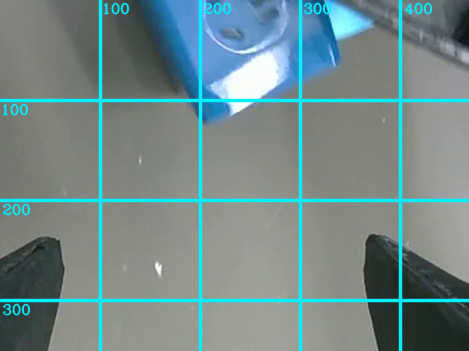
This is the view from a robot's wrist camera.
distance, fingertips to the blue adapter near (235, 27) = 3 inches.
